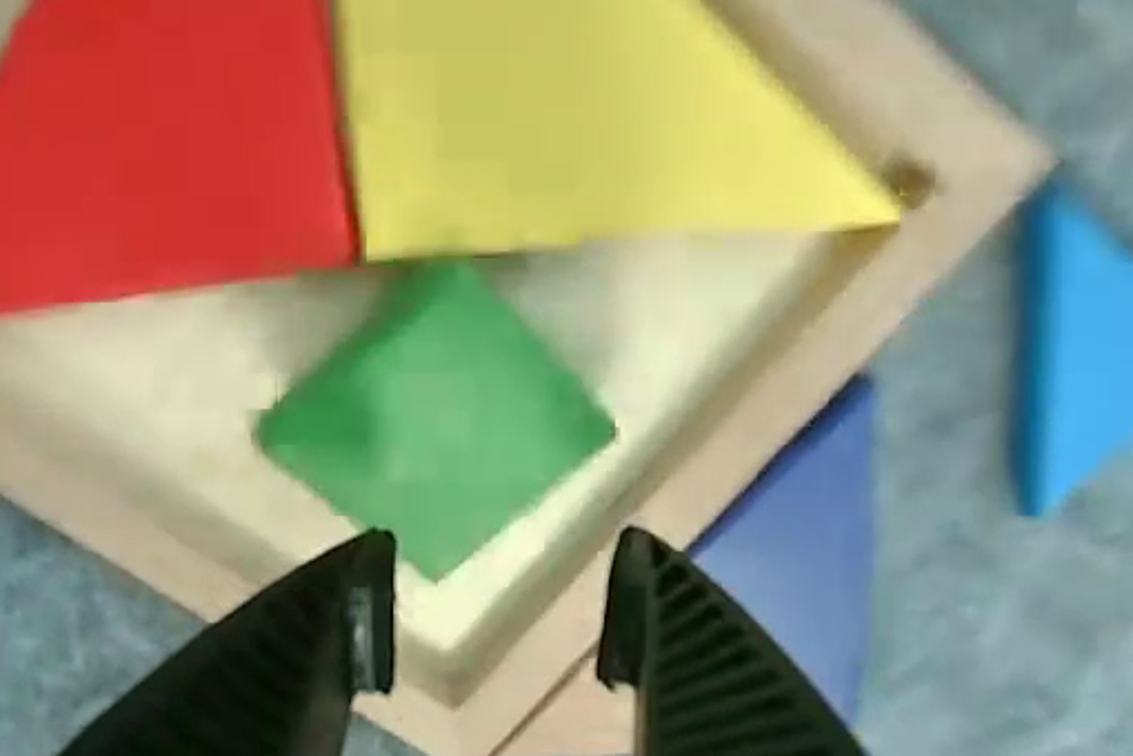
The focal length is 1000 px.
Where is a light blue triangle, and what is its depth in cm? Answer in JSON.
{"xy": [1080, 352], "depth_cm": 13.4}
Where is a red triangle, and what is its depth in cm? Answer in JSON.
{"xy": [149, 107], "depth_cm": 12.1}
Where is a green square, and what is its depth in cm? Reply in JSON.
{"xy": [438, 412], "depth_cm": 13.2}
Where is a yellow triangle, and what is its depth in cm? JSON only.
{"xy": [549, 65], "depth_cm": 12.0}
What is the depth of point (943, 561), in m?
0.154
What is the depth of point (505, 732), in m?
0.155
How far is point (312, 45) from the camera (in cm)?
11.9
